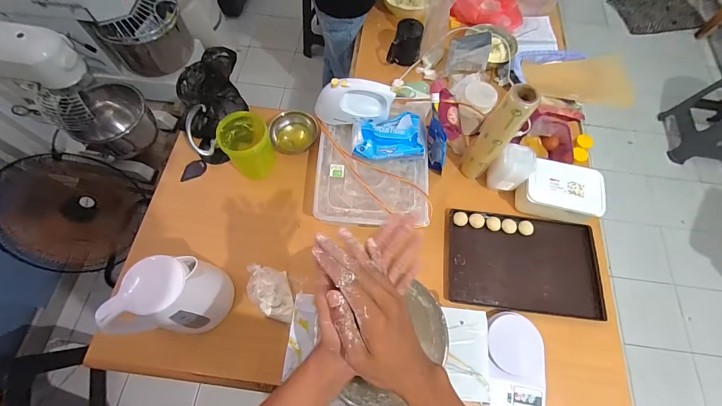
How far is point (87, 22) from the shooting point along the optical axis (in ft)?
4.23

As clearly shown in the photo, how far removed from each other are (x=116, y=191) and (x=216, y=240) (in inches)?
37.11

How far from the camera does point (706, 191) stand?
1.75m

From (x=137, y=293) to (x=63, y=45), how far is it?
1039mm

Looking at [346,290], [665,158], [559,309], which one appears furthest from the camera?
[665,158]

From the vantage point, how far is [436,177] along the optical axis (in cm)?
92.4

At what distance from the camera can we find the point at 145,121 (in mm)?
1452

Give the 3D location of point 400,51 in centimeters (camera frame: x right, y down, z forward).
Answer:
(12.7, -48.3, 103.3)

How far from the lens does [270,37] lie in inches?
85.14

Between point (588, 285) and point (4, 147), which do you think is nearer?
point (588, 285)

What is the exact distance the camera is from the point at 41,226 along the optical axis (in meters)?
1.16

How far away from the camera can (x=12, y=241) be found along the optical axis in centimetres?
109.4

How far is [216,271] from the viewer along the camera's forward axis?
2.249 ft

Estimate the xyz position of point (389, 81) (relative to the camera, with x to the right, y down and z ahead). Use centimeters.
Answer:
(8.9, -38.5, 102.4)

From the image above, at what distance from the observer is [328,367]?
340 millimetres

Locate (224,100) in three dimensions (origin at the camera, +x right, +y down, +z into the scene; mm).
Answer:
(-377, -282, 891)

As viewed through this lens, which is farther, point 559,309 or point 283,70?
point 283,70

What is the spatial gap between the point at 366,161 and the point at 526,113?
0.38 m

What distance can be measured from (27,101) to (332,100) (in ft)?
4.17

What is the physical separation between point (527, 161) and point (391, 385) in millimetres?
666

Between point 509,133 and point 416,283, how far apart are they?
0.40 meters

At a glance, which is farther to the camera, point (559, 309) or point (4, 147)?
point (4, 147)

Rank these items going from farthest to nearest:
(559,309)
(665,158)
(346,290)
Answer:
(665,158)
(559,309)
(346,290)
